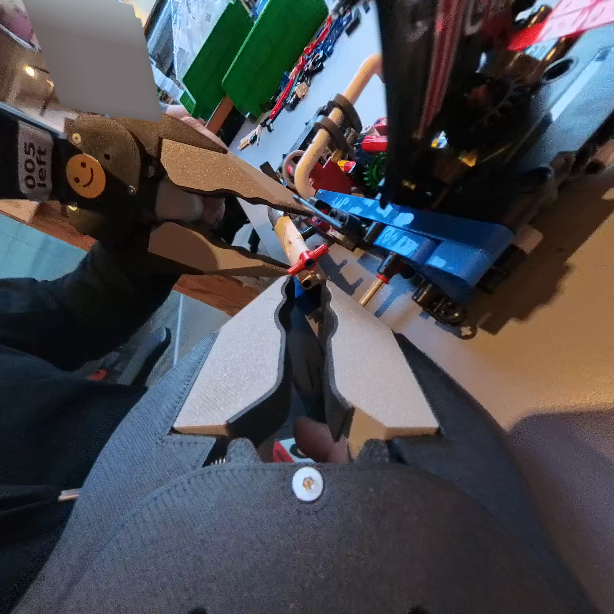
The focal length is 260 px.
The dark sleeve located at <66, 299> has a depth from the camera of 30.0 cm.
The spot at pixel <320, 542> has a depth from the camera of 4.3 cm.
The round orange smiley sticker located at <85, 177> has a depth from the camera of 16.3 cm.
The spot at pixel <222, 93> has a depth from the camera of 79.5 cm.
